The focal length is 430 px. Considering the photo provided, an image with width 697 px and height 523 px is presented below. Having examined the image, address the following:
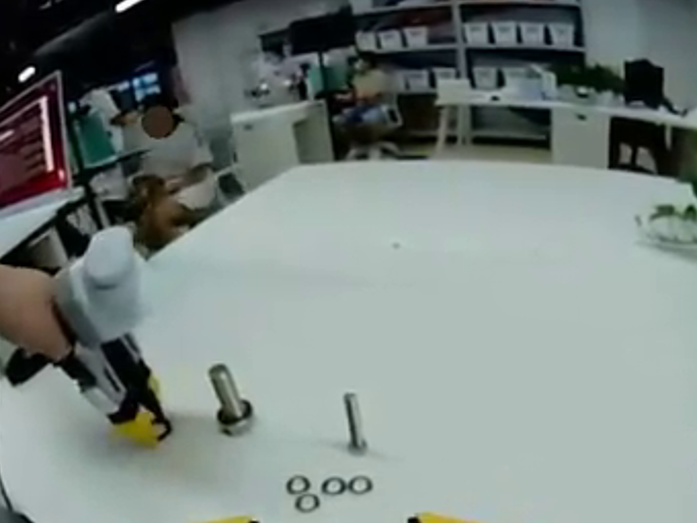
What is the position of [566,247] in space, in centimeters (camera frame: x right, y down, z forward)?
(34.5, -3.3, 63.0)

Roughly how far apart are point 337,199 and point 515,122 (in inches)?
182.51

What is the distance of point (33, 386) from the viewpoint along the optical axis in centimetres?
47.2

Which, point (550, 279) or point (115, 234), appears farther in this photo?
point (550, 279)

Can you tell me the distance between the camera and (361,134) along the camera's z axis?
183.37 inches

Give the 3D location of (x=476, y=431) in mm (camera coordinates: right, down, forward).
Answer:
(110, 138, 332)

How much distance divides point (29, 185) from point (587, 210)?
1126mm

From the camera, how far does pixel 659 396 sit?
0.326m

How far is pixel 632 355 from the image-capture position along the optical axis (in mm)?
384

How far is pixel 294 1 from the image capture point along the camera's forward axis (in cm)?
531.5

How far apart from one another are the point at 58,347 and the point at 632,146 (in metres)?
4.056

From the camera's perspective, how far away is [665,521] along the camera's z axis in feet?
0.698

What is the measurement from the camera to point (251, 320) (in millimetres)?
546

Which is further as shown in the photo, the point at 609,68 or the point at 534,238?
the point at 609,68

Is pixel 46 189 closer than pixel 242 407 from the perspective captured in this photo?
No

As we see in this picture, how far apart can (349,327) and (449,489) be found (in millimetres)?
248

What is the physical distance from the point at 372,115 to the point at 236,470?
15.402ft

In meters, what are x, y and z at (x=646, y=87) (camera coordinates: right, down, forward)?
(2.491, -1.568, 2.810)

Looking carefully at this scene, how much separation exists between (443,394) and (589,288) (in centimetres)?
28.4

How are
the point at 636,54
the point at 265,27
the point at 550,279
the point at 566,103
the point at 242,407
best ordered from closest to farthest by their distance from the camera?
1. the point at 242,407
2. the point at 550,279
3. the point at 566,103
4. the point at 636,54
5. the point at 265,27

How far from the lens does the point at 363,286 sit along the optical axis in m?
0.589

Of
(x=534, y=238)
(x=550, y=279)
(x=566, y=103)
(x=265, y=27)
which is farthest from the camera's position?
(x=265, y=27)

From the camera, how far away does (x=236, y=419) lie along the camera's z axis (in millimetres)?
362
